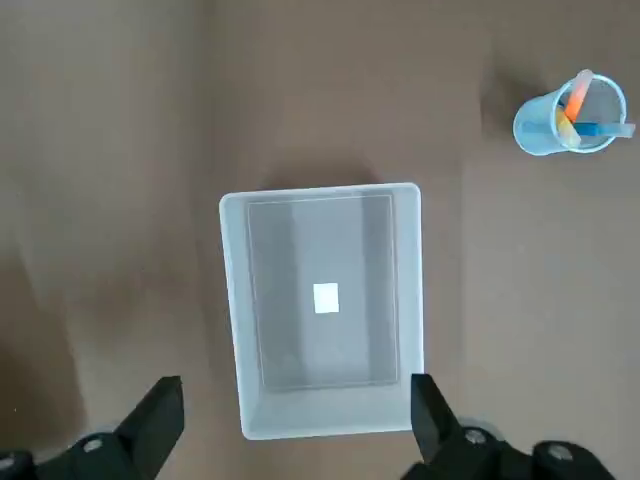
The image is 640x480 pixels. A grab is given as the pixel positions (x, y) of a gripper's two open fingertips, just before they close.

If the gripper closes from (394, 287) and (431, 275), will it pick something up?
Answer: Yes

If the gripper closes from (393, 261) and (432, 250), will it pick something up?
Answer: Yes

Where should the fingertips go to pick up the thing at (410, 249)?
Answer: [[391, 274], [434, 248]]

